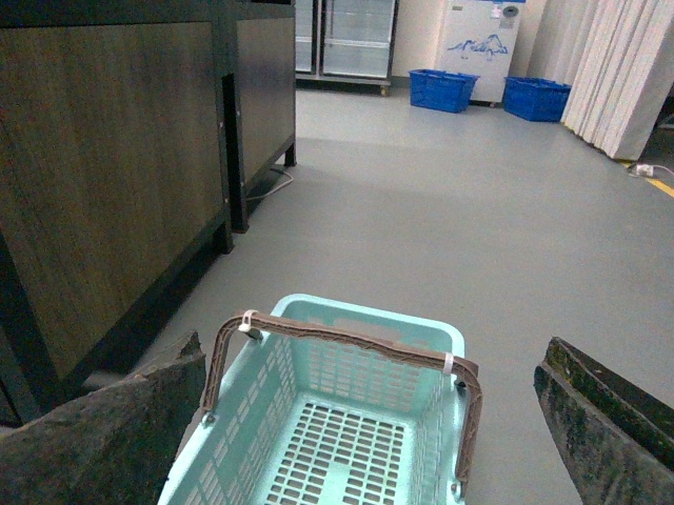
> What's the camera depth reading for the point at (113, 324)?
Looks like 26.4 inches.
> Estimate the distance that separates the point at (97, 161) and the point at (153, 261).
Somewhere around 9.2 inches.
> Is the point at (124, 325) less than 50 inches away from where the picture was taken? Write 1 for yes and 0 for no.
1
> distance the point at (619, 121) and the point at (113, 324)
The distance is about 92.9 inches.
